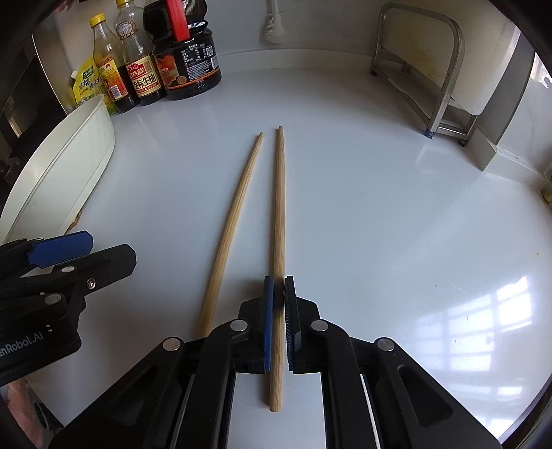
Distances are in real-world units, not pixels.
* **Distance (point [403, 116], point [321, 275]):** 24 cm.
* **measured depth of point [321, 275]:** 13 cm.
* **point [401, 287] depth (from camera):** 12 cm.
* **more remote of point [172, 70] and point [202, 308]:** Point [172, 70].
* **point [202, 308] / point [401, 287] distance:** 13 cm.
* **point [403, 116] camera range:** 21 cm.
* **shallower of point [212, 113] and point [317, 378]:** Point [317, 378].
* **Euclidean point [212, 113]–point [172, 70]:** 12 cm.
